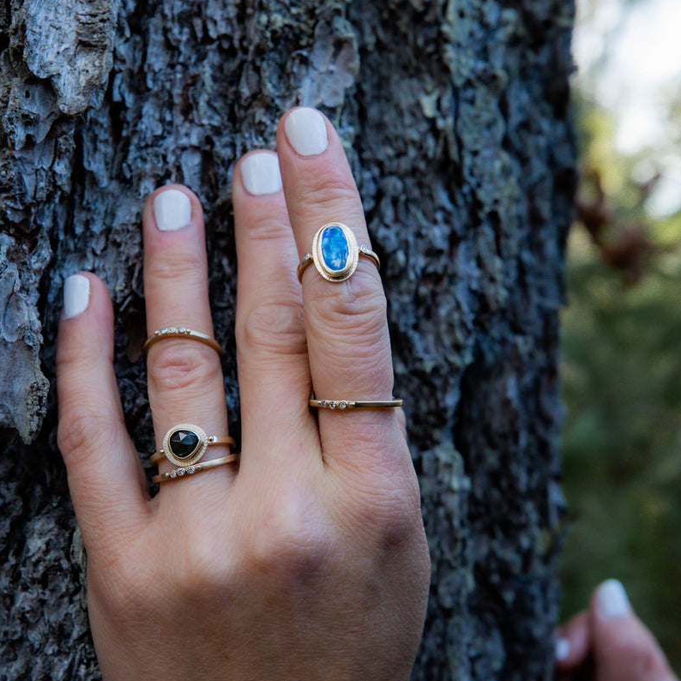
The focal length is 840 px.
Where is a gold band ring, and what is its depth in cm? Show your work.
Pixel: (194, 468)
Edges: (150, 480), (239, 455)
Size in the image = √((239 - 150)² + (480 - 455)²) = 92 px
Real size ≈ 1.9 cm
Depth = focal length · real size / size in the image = 840 · 1.9 / 92 = 17.3 cm
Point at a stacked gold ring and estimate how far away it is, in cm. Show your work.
Pixel: (189, 452)
Edges: (150, 461), (235, 441)
Size in the image = √((235 - 150)² + (461 - 441)²) = 87 px
Real size ≈ 1.8 cm
Depth = focal length · real size / size in the image = 840 · 1.8 / 87 = 17.4 cm
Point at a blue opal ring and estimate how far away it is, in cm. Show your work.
Pixel: (335, 254)
Edges: (300, 260), (376, 254)
Size in the image = √((376 - 300)² + (260 - 254)²) = 76 px
Real size ≈ 1.6 cm
Depth = focal length · real size / size in the image = 840 · 1.6 / 76 = 17.7 cm
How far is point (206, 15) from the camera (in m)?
0.201
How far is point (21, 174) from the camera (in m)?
0.184
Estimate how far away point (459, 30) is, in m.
0.215
